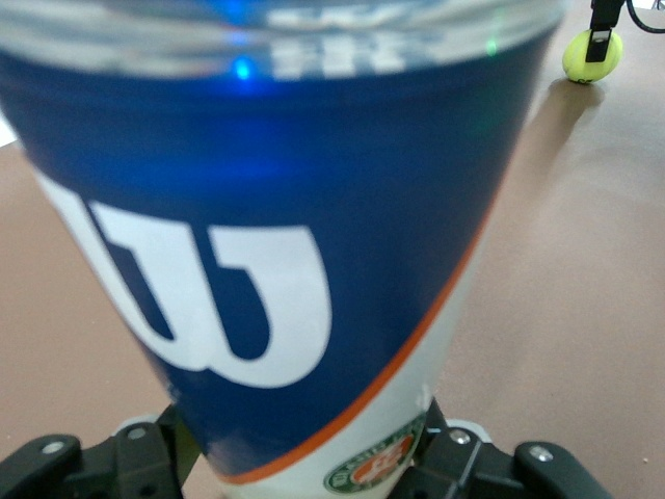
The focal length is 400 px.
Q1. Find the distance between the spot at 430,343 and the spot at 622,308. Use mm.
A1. About 149mm.

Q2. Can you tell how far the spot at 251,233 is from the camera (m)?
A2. About 0.056m.

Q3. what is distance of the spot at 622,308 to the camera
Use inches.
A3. About 10.7in.

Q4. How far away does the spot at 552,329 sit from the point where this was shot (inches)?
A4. About 10.2in.

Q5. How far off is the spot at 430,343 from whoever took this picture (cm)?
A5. About 23.0cm.

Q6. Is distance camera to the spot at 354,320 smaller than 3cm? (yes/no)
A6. No.

